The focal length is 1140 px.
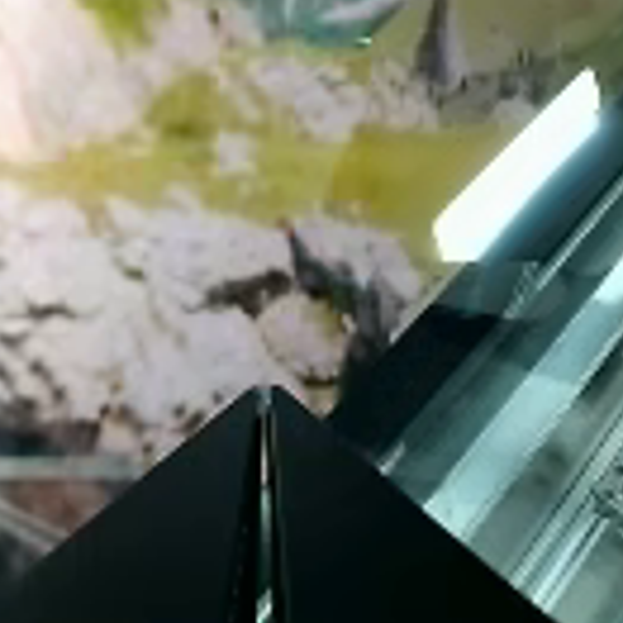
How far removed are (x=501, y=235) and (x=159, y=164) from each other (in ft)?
0.769

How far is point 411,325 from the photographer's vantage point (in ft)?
1.766

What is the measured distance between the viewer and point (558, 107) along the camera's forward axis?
1.997 ft

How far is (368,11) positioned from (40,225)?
187mm

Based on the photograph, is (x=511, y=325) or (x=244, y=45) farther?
(x=511, y=325)

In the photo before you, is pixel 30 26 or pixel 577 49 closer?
pixel 30 26

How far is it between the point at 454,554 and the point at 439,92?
0.430 meters

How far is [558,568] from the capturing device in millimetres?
622

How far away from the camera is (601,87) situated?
2.095ft

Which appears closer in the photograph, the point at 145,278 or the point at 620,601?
the point at 145,278

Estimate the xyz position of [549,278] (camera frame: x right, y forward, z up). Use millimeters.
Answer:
(129, 627, 18)

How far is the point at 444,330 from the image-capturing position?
1.834ft

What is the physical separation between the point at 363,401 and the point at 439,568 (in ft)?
1.319

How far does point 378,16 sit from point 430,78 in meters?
0.047

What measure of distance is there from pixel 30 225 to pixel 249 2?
0.419 feet

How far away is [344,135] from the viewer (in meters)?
0.482

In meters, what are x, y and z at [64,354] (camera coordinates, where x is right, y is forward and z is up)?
(-0.084, 0.386, -0.015)

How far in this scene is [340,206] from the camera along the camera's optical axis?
486 millimetres

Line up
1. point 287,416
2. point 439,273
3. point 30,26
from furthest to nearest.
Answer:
point 439,273 → point 30,26 → point 287,416

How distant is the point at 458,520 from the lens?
57.1cm

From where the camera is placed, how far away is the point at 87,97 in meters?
0.380

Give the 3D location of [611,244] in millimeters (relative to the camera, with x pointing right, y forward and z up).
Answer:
(172, 664, 39)

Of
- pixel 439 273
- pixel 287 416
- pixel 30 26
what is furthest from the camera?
pixel 439 273
